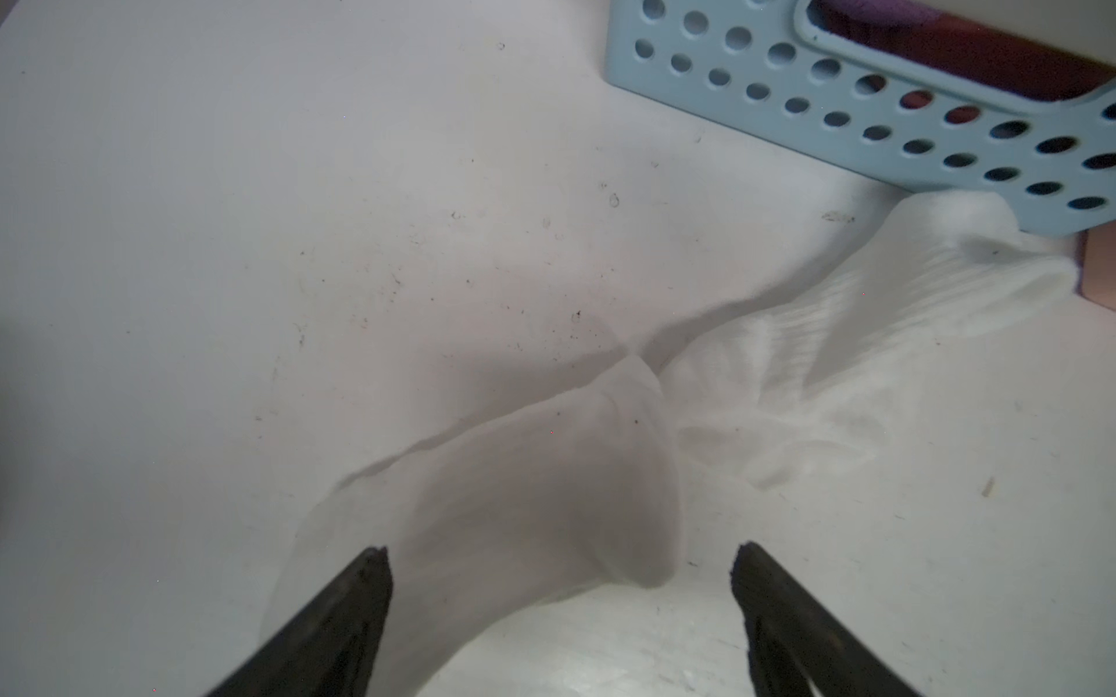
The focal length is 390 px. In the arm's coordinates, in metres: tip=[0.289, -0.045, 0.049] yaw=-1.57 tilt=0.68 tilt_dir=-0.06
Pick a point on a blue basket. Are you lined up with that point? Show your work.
Blue basket: pixel (941, 81)
Spot straight below the gripper: (549, 522)
Offset right in the image: about 0.113 m
Offset up in the image: about 0.123 m
Image right, in the arm's axes = (cos(yaw), sin(yaw)) = (cos(-1.57), sin(-1.57)) = (0.001, -1.000)
Image up, in the arm's axes = (-sin(yaw), cos(yaw)) = (1.000, 0.001)
Move = offset right * image right + offset up * image up = 0.113 * (0.001, -1.000) + 0.123 * (1.000, 0.001) = (0.123, -0.113) m
Target = tip + move = (0.289, -0.045) + (0.123, -0.113) = (0.412, -0.158) m
Distance to move = sqrt(0.123^2 + (-0.113)^2) = 0.167 m
Lined up (within 0.02 m)? 0.167 >= 0.02, so no
